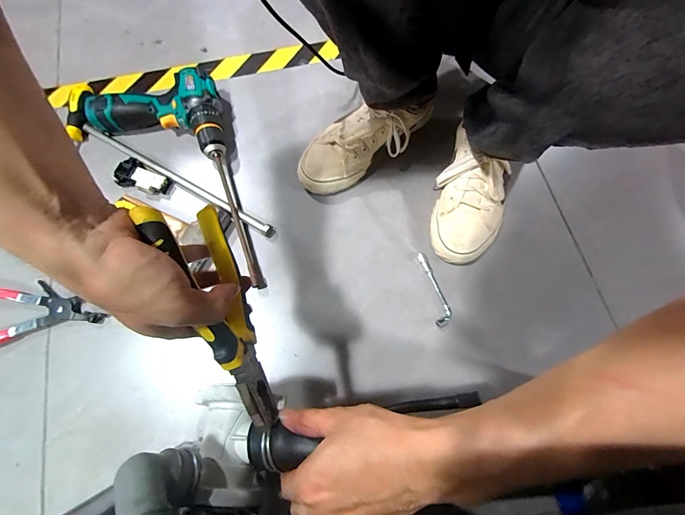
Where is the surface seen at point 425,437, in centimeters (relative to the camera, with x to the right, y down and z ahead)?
(5.1, 11.2, 19.1)

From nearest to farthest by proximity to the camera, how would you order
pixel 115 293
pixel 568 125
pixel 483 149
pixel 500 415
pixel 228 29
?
pixel 115 293 < pixel 500 415 < pixel 568 125 < pixel 483 149 < pixel 228 29

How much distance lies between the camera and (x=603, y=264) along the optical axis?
489 millimetres

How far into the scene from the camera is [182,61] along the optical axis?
0.57 metres

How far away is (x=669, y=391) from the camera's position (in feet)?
0.51

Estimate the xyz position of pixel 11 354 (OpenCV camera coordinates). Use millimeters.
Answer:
(-460, 135, 428)

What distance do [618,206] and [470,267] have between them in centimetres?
28.2

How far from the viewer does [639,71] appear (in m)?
0.17

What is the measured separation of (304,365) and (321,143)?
1.102 ft

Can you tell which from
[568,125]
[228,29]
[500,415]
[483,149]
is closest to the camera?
[500,415]

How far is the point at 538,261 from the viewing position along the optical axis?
1.592ft

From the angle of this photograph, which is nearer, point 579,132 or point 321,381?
point 579,132

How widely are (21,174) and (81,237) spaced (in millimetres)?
38

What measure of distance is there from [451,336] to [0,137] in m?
0.47

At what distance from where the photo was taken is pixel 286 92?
0.56 m

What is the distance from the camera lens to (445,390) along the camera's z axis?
1.395 ft

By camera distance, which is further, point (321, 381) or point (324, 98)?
point (324, 98)

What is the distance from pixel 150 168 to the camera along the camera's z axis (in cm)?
50.3

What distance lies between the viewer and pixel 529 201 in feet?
1.67

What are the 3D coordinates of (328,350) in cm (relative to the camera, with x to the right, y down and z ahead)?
(-2.0, 13.0, 43.5)

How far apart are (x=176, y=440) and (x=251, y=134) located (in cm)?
47.6

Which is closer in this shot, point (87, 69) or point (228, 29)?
point (87, 69)

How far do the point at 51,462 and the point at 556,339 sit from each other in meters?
0.70
